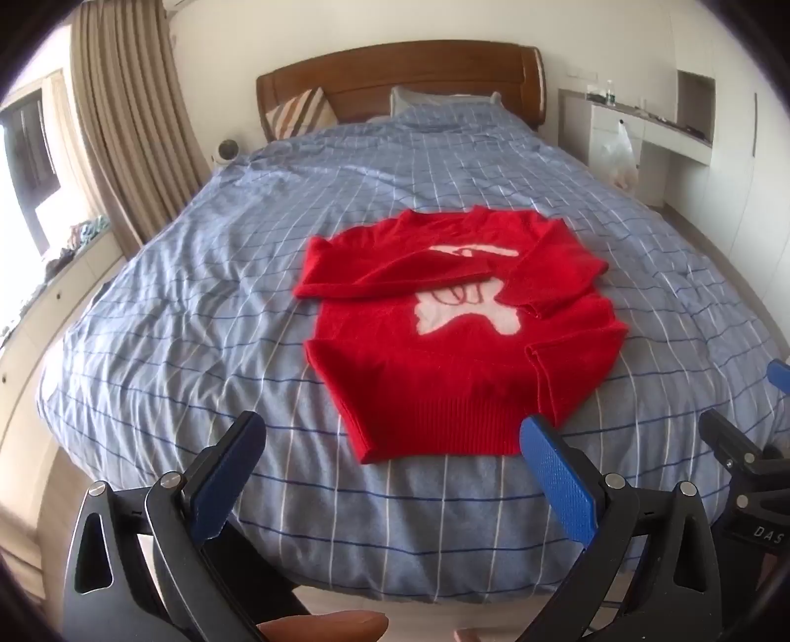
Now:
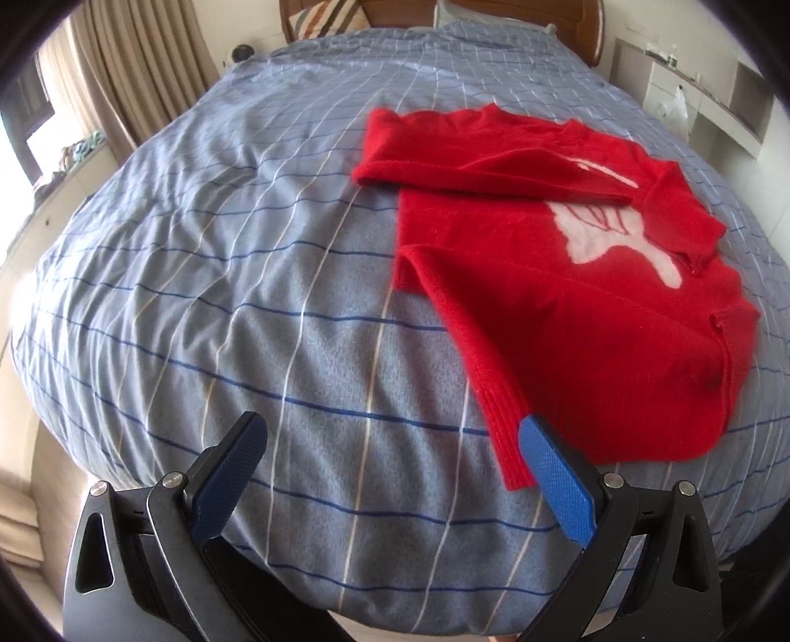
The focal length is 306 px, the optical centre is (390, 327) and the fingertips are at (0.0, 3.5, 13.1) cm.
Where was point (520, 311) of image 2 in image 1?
[363, 370]
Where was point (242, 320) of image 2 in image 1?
[231, 384]
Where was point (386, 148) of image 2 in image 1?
[313, 273]
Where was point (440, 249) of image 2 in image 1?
[330, 341]
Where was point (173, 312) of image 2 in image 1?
[190, 379]
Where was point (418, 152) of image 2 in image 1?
[334, 273]
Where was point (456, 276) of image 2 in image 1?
[330, 357]
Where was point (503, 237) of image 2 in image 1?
[374, 326]
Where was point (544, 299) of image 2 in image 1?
[375, 363]
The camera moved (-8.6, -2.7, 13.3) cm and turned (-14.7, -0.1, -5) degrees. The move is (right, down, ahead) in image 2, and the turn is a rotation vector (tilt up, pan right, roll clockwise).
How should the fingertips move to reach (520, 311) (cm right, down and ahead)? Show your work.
Same point in image 1: (363, 370)
Lens distortion: small
Corrected for the turn = (363, 370) rotated by (14.7, 0.1, 5) degrees = (363, 289)
Parallax in x = 363 - 520 = -157 px
Pixels from centre = 363 - 390 = -27 px
Depth = (focal length * move right - pixels from centre * move ahead) / parallax = (306 * (-8.6) - (-27) * 13.3) / (-157) = (-2631.6 - (-359.1)) / (-157) = -2272.5 / (-157) = 14.5 cm
Right of the camera ≈ 6.6 cm
Down from the camera ≈ -0.8 cm
From the fingertips = (right, down, depth) - fingertips = (6.6, -0.8, 14.5) - (0.0, 3.5, 13.1) = (6.6, -4.3, 1.4) cm
Between the fingers? no
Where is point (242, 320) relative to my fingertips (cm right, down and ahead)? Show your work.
Same point in image 1: (231, 384)
Lens distortion: too large to triangulate
Depth by eye ≈ 17.2 cm
Right of the camera ≈ -9.1 cm
Down from the camera ≈ -0.4 cm
From the fingertips = (right, down, depth) - fingertips = (-9.1, -0.4, 17.2) - (0.0, 3.5, 13.1) = (-9.1, -3.9, 4.1) cm
Between the fingers? no
